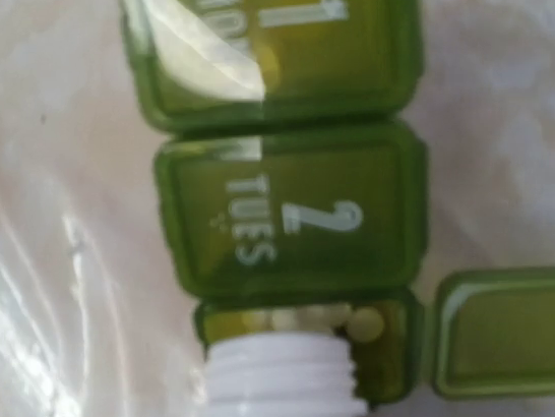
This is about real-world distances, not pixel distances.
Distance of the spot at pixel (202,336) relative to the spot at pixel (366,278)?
36 millimetres

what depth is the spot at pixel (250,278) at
102 millimetres

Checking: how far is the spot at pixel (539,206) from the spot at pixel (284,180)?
63 millimetres

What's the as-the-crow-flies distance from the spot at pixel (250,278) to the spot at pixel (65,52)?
83 millimetres

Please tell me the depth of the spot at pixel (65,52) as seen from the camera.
132 millimetres

